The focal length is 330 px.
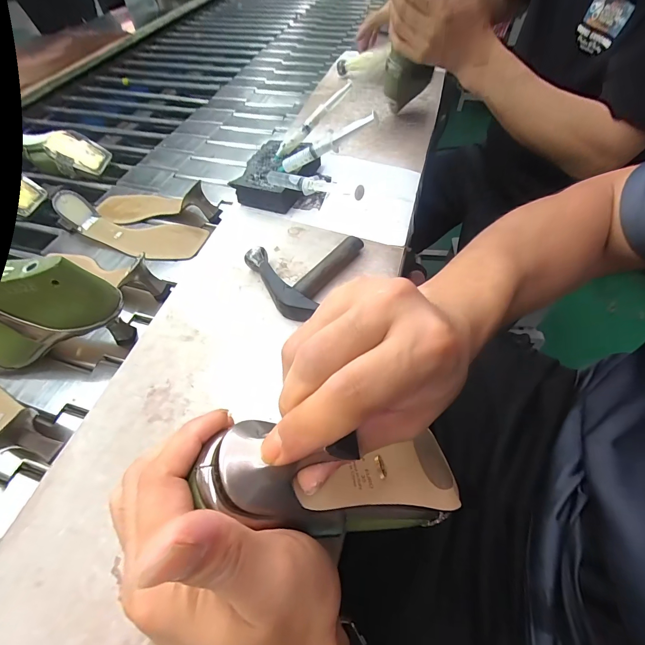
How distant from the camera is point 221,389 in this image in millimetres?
319

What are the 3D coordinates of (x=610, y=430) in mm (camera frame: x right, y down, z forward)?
(259, 97, 299)

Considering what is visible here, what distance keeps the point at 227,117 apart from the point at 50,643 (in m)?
0.882

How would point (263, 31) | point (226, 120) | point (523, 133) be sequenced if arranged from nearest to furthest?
point (523, 133), point (226, 120), point (263, 31)

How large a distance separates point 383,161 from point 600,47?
346mm

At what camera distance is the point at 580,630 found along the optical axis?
0.262 meters

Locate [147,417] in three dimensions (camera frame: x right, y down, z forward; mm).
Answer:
(-158, 86, 302)

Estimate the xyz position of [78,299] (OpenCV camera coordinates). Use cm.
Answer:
(-24.7, -2.3, 33.7)

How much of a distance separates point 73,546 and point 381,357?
282 mm

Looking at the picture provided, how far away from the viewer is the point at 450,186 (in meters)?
0.832

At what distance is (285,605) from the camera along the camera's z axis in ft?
0.420

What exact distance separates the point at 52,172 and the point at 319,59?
29.67 inches

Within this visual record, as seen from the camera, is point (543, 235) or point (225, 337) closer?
point (543, 235)

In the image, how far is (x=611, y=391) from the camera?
327 mm

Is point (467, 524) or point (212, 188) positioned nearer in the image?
point (467, 524)

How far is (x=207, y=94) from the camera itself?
2.842 feet

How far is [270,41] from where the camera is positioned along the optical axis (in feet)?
3.582

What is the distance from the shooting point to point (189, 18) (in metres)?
1.275

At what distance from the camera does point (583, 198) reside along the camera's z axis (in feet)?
0.944

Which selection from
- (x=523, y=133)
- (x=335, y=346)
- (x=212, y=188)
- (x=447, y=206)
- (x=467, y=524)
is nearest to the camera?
(x=335, y=346)

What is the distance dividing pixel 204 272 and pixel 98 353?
0.173 m

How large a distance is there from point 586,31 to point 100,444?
82.2cm

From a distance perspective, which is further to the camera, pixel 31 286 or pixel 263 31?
pixel 263 31
